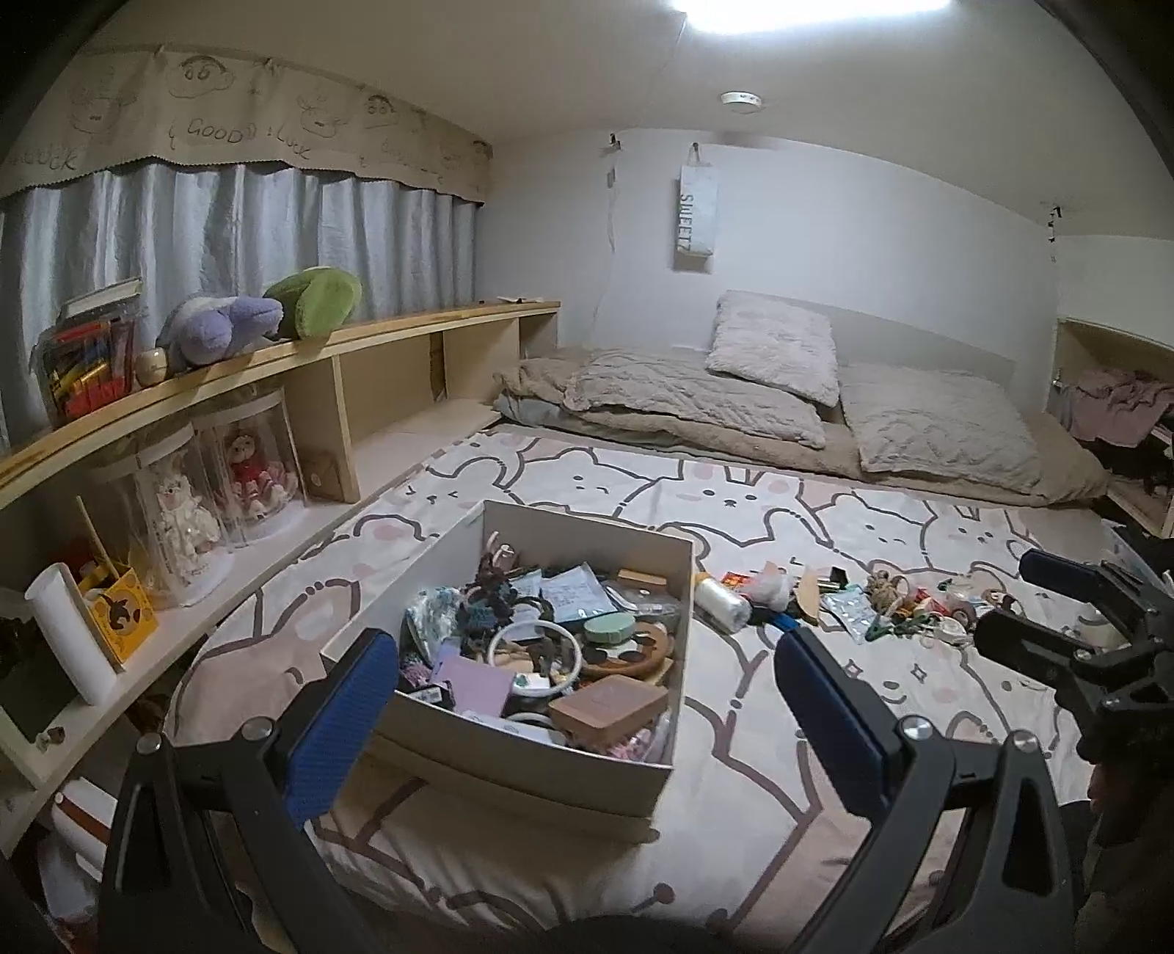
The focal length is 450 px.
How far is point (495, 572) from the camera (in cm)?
46.8
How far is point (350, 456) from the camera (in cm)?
64.7
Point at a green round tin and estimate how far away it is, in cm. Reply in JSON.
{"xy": [608, 629], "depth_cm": 40.3}
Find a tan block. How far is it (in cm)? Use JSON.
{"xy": [608, 710], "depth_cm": 29.4}
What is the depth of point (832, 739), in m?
0.07
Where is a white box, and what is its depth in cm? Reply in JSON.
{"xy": [513, 756], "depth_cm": 25.3}
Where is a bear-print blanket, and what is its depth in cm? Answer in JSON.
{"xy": [734, 843], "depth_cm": 26.6}
